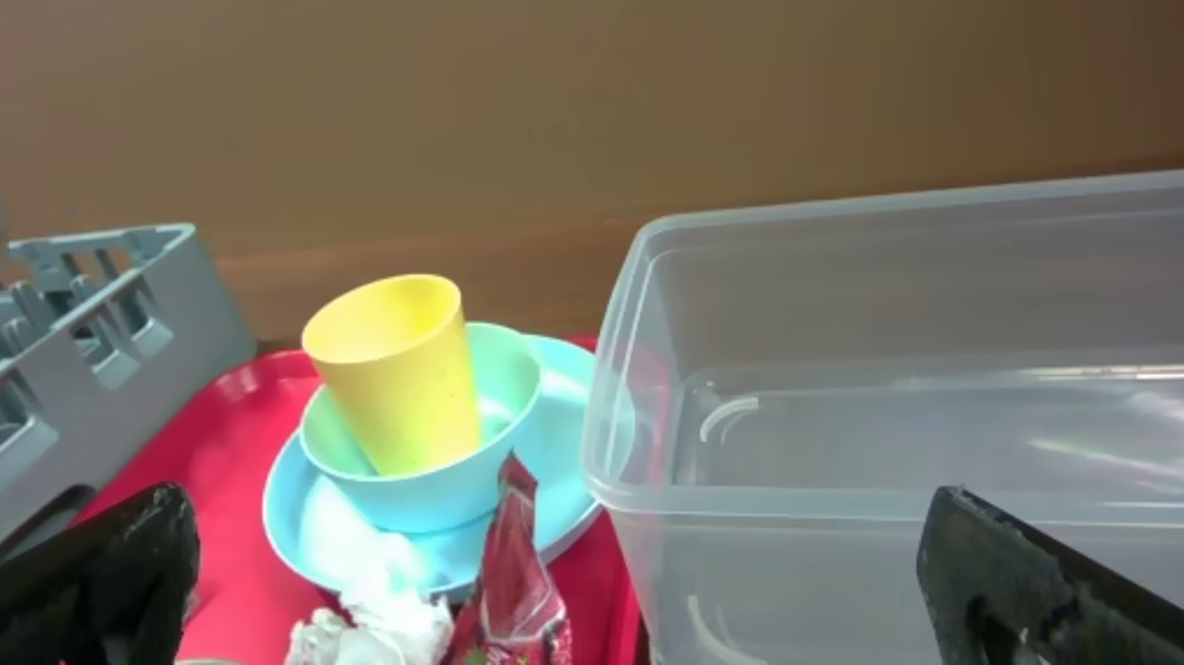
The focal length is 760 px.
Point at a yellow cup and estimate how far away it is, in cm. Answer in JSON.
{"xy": [412, 349], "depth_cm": 32.0}
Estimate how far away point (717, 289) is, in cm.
36.9
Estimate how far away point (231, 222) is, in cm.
70.5
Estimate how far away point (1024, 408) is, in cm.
34.3
